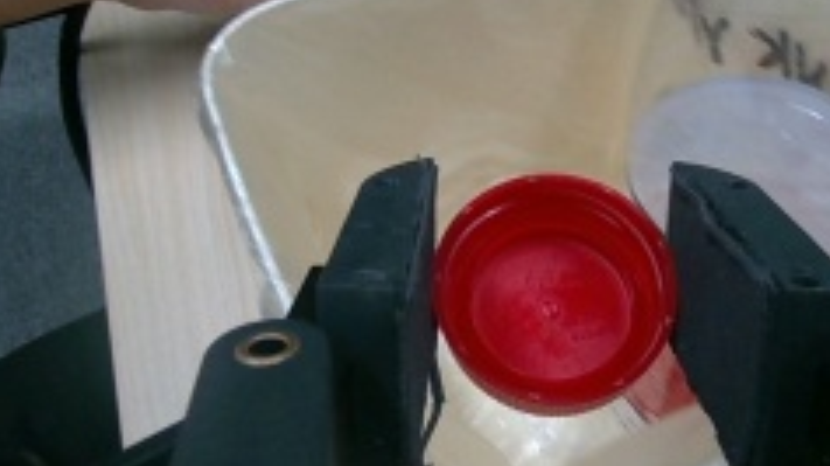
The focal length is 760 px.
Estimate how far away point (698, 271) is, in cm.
8.9
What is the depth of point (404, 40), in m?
0.234
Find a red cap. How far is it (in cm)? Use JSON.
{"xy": [551, 317], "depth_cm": 9.4}
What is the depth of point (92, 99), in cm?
40.0
